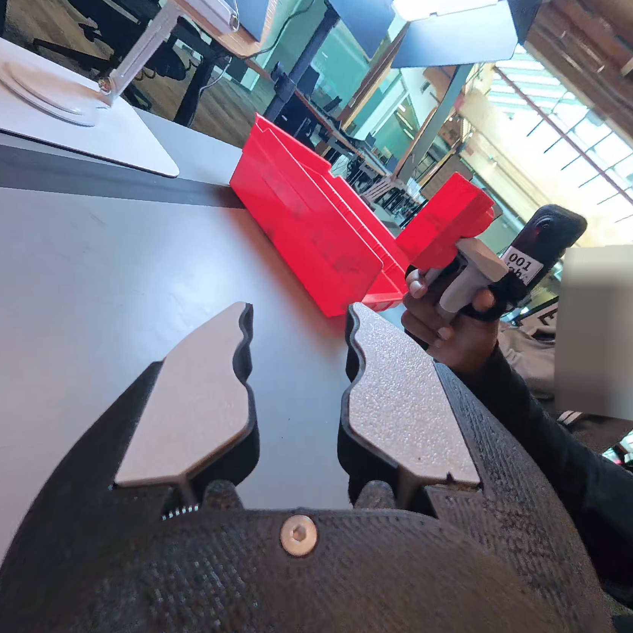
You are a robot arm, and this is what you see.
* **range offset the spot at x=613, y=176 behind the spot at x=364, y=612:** 4.8 meters
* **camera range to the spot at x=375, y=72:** 4.7 meters
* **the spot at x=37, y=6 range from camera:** 2.1 meters
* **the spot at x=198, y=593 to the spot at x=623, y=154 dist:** 6.4 meters
